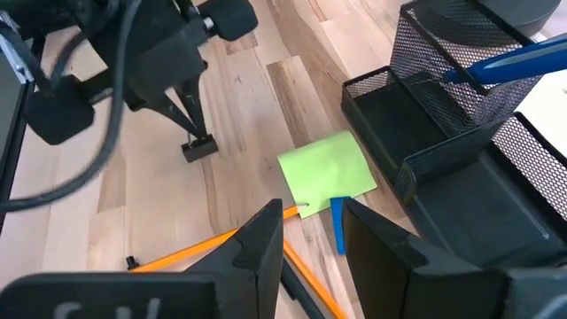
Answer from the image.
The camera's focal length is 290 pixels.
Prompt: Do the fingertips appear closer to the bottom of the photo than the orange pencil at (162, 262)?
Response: No.

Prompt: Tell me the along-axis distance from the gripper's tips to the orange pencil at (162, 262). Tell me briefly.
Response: Roughly 0.104 meters.

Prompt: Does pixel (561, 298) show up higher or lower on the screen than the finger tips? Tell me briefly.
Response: In the image, pixel (561, 298) appears lower than the finger tips.

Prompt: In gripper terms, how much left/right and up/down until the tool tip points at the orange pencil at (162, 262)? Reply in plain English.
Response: 0.119 meters to the left and 0.113 meters down in the gripper frame.

